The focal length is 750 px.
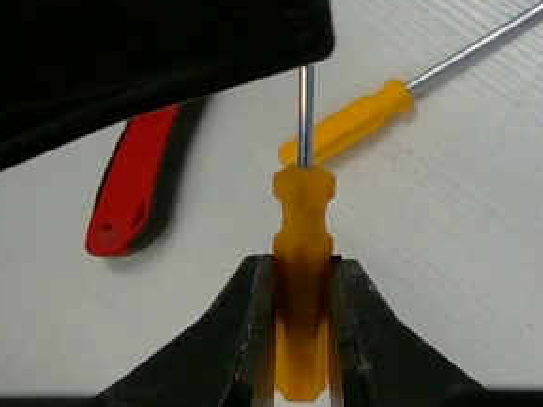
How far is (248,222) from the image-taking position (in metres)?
0.37

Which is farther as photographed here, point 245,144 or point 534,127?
point 245,144

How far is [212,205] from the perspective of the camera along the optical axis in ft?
1.26

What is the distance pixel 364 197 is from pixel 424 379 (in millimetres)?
269

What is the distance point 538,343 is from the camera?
31.3cm

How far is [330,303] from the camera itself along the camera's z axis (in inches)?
5.39

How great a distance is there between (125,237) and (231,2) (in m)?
0.30

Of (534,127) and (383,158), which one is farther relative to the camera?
(383,158)

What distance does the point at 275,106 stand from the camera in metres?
0.37

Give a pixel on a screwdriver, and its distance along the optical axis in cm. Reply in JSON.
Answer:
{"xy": [301, 205], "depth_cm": 13.6}

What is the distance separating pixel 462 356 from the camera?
1.067 ft

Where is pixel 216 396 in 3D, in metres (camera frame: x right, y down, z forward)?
(-0.006, 0.020, 0.081)

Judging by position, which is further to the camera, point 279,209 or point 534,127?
point 279,209

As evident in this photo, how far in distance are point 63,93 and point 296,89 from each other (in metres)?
0.29

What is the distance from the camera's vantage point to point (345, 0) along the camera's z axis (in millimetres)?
365

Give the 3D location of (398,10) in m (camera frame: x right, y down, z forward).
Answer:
(0.061, -0.093, 0.353)

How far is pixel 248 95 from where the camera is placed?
381 mm

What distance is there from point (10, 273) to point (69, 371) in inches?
2.69
